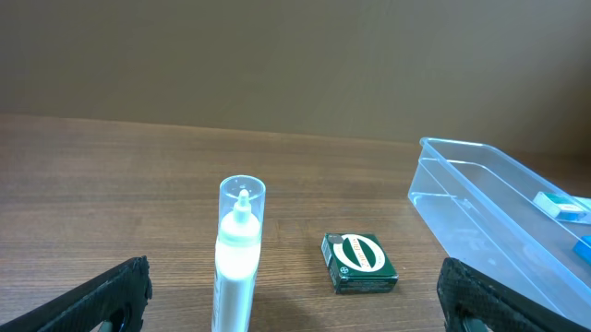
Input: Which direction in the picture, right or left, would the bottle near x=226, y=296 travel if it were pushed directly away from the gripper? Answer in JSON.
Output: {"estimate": "left"}
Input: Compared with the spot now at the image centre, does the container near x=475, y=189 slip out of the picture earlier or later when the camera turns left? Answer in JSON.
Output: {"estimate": "earlier"}
